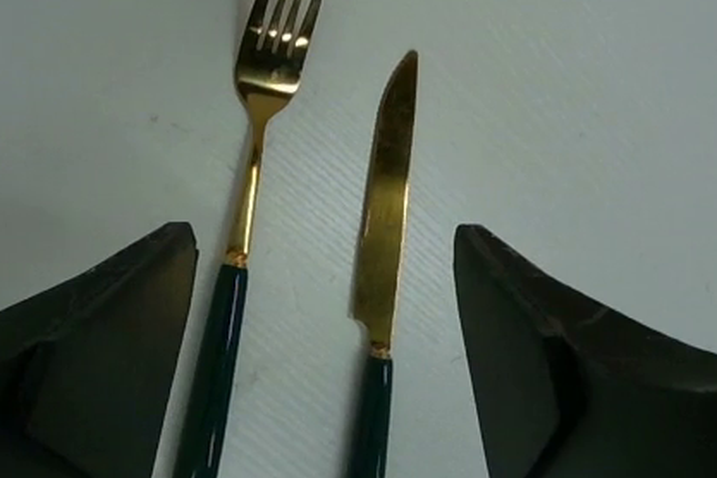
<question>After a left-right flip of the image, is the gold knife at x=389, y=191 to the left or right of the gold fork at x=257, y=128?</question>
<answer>left</answer>
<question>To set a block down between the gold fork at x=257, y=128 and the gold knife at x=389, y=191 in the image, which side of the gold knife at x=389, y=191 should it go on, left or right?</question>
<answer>left</answer>
